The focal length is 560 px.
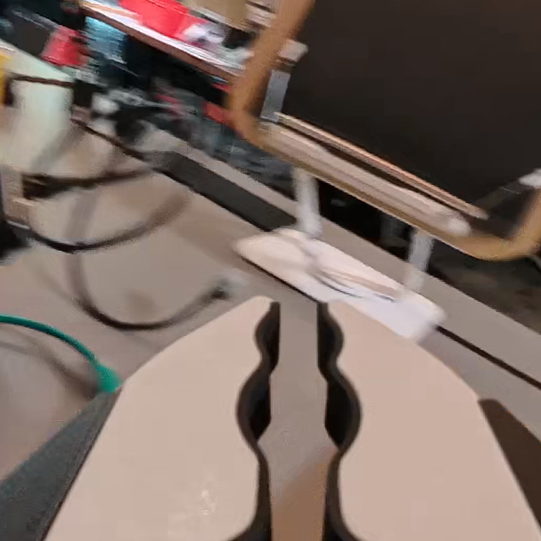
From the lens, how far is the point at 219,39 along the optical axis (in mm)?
2497

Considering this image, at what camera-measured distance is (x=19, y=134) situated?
753 mm

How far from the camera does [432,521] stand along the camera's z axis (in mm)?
70

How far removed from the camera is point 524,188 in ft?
1.58

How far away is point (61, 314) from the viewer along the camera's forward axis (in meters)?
0.42

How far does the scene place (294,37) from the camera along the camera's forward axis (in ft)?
1.93

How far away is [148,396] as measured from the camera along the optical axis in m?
0.10

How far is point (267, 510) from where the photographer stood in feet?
0.24

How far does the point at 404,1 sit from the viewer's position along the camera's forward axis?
1.836 ft
